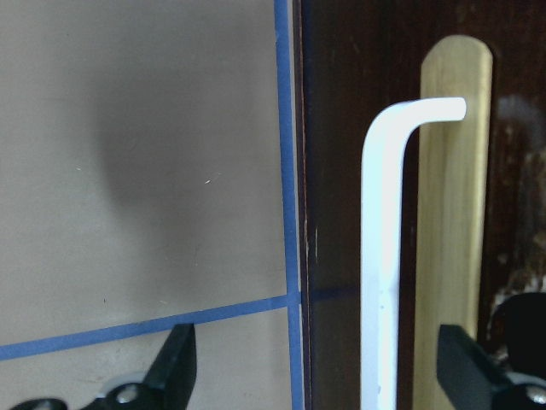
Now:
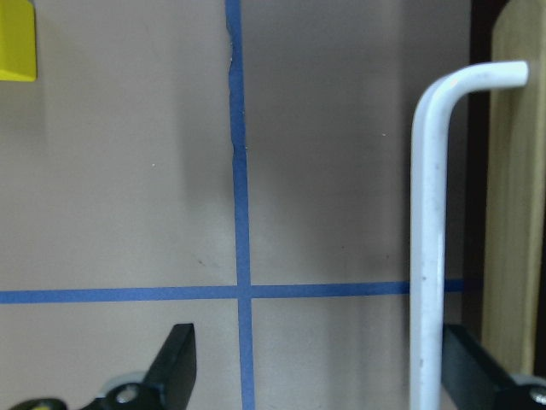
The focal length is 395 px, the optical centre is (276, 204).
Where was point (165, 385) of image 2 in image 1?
on the gripper
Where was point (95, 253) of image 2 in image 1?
out of view
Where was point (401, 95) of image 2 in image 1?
[93, 124]
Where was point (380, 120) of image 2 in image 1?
[70, 152]
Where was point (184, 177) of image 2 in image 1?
out of view
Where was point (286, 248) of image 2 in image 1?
out of view
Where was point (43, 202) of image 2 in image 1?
out of view
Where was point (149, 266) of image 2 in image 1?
out of view
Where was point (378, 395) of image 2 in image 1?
out of view
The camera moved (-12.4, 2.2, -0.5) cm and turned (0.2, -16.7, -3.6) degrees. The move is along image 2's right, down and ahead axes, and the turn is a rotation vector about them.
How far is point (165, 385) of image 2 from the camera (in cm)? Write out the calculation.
Match in image 1: it moves with the camera, so can't triangulate
Estimated depth ≈ 11.2 cm
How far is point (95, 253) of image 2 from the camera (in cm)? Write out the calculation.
Match in image 1: out of view, so can't triangulate
Estimated depth ≈ 28.8 cm
